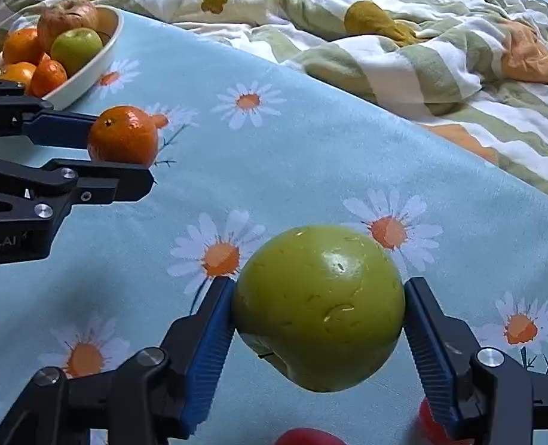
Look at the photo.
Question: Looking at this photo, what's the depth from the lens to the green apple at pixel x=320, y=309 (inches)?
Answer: roughly 3.7 in

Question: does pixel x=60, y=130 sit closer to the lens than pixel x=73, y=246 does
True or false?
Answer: true

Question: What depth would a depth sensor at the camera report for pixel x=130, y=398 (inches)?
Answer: roughly 2.7 in

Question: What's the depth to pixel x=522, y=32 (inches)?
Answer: roughly 21.2 in

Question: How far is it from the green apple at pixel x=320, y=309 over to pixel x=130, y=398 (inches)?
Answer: roughly 2.1 in

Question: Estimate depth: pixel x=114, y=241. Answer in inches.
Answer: roughly 8.5 in

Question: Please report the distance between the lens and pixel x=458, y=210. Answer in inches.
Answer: roughly 8.2 in

